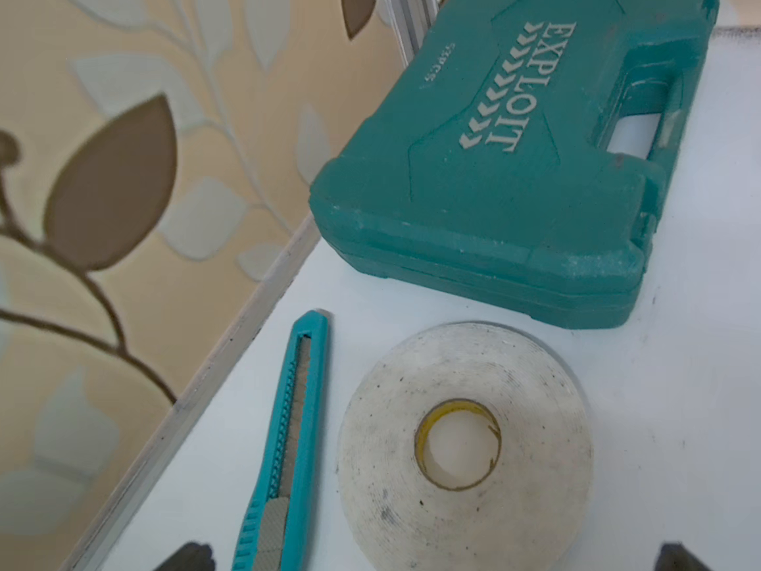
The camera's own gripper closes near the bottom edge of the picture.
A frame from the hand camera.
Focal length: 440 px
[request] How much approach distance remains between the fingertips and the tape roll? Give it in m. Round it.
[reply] 0.09 m
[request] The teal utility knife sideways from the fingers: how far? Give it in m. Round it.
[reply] 0.08 m left
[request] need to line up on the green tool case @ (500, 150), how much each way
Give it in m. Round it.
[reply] 0.04 m right, 0.05 m up
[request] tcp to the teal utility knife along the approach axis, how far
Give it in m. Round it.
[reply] 0.11 m
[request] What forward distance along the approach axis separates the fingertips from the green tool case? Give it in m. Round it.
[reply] 0.19 m
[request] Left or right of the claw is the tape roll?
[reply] right
